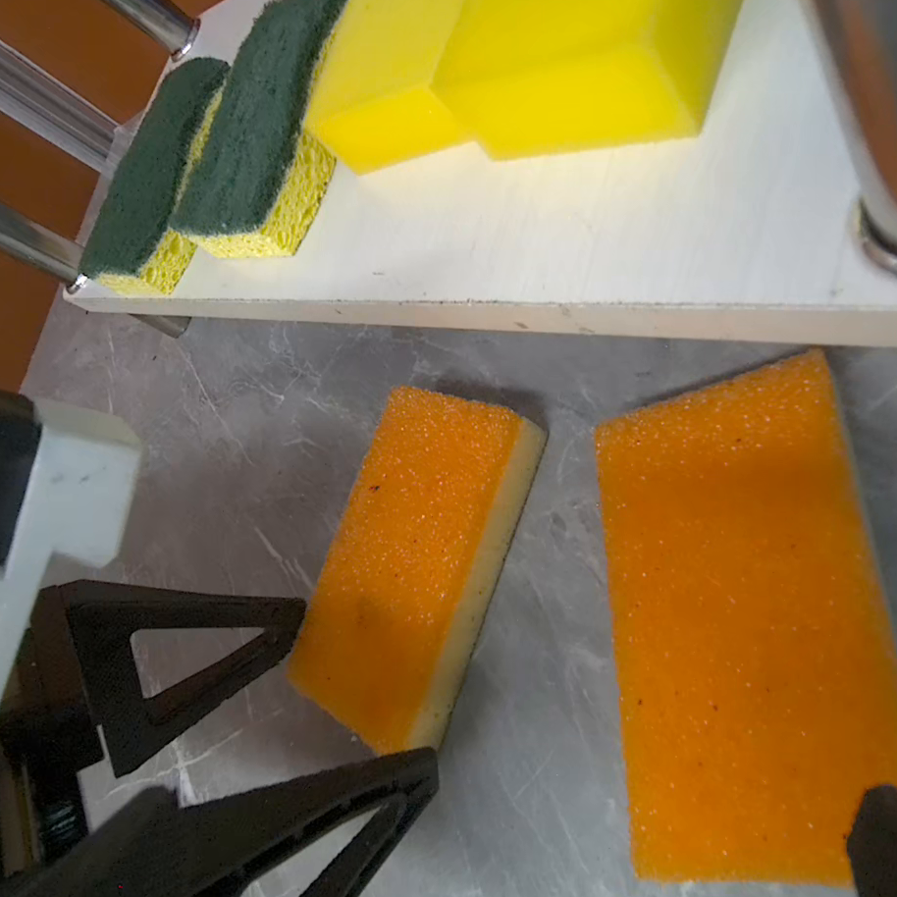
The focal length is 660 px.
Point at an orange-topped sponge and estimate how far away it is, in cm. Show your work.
Position in the image: (767, 717)
Opposite edges: (617, 669), (885, 603)
Size in pixels = √((885 − 617)² + (669 − 603)²) = 276 px
Real size ≈ 6.7 cm
Depth = focal length × real size ÷ size in pixels = 660 × 6.7 ÷ 276 = 16.0 cm
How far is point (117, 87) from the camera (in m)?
0.704
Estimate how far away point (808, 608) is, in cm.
15.6
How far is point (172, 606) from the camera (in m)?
0.226
